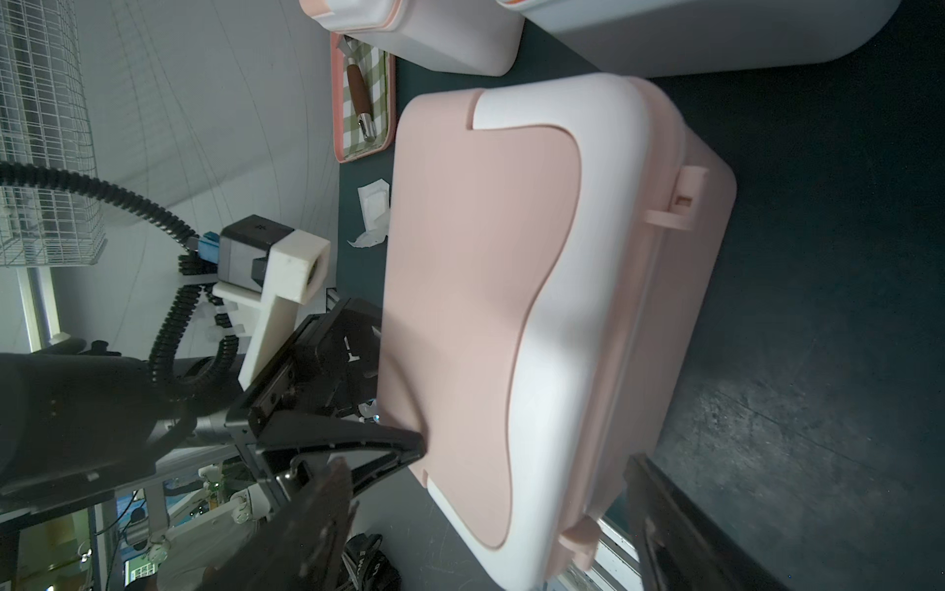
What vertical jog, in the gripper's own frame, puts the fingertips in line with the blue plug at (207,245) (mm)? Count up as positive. 26
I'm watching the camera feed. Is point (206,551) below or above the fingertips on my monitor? below
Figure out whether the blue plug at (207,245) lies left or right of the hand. left
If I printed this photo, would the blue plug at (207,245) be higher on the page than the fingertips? yes
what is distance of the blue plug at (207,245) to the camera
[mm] 186
